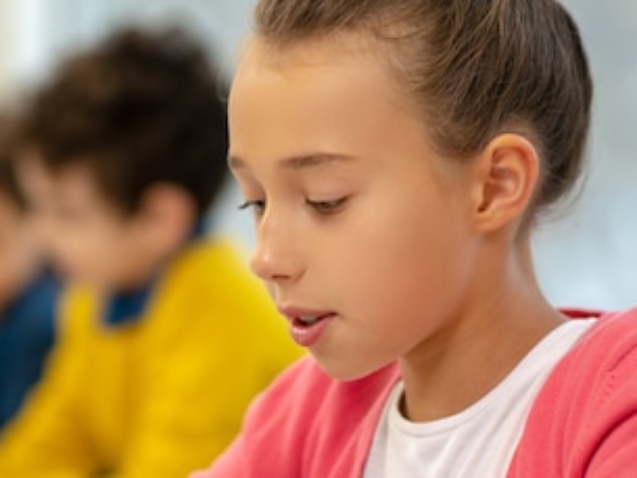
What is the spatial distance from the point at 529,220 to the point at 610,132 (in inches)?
71.0

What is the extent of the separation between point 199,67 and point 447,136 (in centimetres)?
123

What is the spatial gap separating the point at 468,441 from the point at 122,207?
43.6 inches

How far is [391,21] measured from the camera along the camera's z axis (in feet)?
3.34

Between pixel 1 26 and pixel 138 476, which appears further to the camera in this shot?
pixel 1 26

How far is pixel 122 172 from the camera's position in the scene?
2090 millimetres

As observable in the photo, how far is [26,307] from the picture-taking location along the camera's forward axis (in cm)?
267

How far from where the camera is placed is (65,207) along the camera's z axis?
2125 millimetres

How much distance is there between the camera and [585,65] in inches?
42.9

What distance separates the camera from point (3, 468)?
7.27 ft

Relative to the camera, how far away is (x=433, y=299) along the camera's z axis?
1017 millimetres

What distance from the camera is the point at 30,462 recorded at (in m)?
2.24

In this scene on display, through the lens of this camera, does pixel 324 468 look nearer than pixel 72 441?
Yes

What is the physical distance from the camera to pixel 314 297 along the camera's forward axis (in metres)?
1.00

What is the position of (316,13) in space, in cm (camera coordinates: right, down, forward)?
(0, -14, 102)

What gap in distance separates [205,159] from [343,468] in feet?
3.50

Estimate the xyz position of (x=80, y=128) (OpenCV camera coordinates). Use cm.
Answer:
(-30, -14, 209)

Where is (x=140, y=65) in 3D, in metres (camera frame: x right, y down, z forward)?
(-0.23, -0.23, 2.19)

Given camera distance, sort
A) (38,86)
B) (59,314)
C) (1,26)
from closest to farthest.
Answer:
(38,86) → (59,314) → (1,26)

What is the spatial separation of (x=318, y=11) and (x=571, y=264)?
1.98 meters

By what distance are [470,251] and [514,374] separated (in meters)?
0.08

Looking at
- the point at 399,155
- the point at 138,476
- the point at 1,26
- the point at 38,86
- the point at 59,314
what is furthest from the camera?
the point at 1,26

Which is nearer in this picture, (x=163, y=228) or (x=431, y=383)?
(x=431, y=383)
